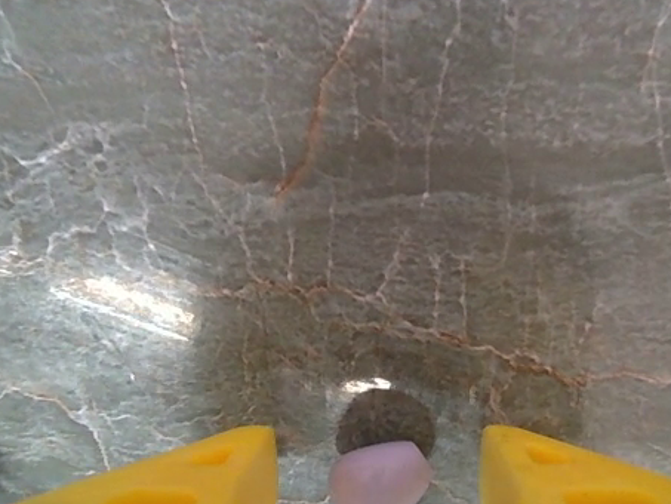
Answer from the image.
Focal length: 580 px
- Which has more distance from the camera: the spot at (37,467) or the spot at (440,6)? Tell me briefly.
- Farther: the spot at (37,467)
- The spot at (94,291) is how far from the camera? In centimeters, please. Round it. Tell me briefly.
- Roughly 9 cm.
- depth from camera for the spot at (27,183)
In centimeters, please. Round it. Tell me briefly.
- 9 cm.
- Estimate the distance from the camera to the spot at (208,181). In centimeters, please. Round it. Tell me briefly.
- That's 8 cm.
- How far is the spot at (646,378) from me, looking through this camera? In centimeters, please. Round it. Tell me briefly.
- Around 9 cm.
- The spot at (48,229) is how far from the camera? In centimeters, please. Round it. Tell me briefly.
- Its depth is about 9 cm.
